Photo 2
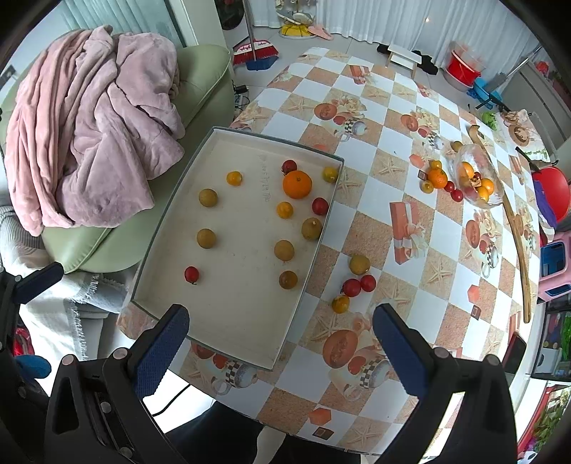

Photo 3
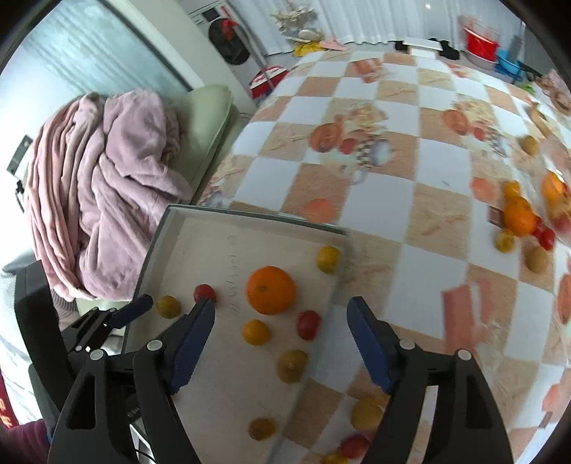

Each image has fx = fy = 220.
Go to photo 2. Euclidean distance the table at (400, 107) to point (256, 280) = 44.5 cm.
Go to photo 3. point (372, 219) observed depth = 18.1 cm.
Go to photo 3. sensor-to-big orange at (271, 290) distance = 15.7 cm.
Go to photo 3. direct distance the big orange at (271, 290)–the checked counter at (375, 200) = 12.2 cm.
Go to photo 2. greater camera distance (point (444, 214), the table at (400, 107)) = The table at (400, 107).
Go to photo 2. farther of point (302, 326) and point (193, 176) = Point (193, 176).
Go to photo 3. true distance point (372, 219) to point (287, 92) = 26.1 cm.
